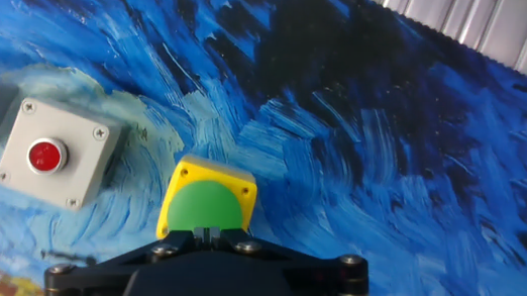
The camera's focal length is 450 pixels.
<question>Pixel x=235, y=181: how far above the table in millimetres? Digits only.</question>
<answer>65</answer>
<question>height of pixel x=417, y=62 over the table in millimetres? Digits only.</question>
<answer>0</answer>
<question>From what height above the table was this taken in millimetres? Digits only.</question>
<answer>442</answer>
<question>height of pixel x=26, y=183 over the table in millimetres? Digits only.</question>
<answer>81</answer>
